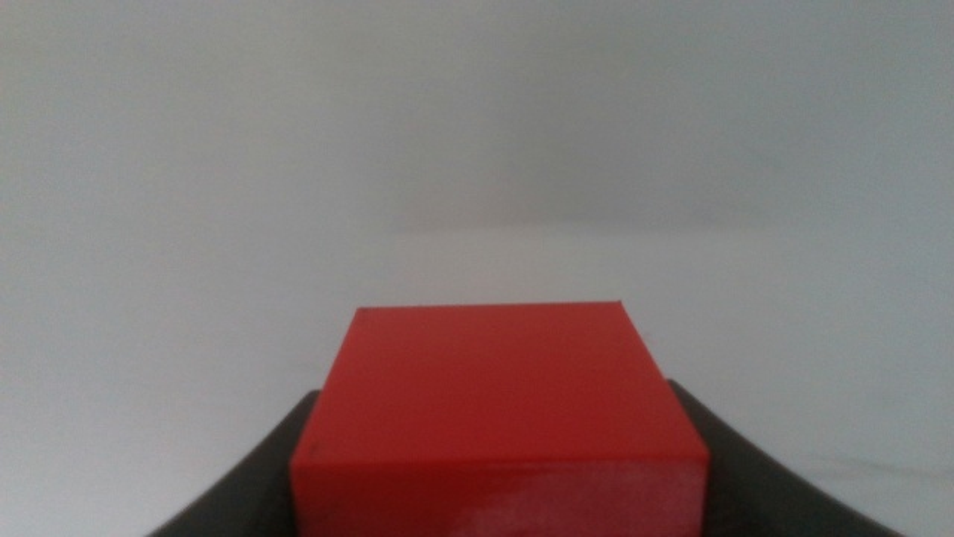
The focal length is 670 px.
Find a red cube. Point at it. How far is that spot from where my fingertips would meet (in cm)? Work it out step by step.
Where the fingertips would meet: at (505, 434), depth ≈ 11.9 cm
Red cube: at (498, 427), depth ≈ 9.7 cm
Ahead = object depth - fingertip depth = 9.7 - 11.9 = -2.2 cm
Right of the fingertips ≈ -0.2 cm
Down from the fingertips ≈ -0.6 cm
Total distance = √(ahead² + right² + down²) = √((-2.2)² + (-0.2)² + (-0.6)²) = 2.3 cm
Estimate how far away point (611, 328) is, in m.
0.13
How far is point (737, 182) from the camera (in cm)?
17.2
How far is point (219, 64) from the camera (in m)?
0.16
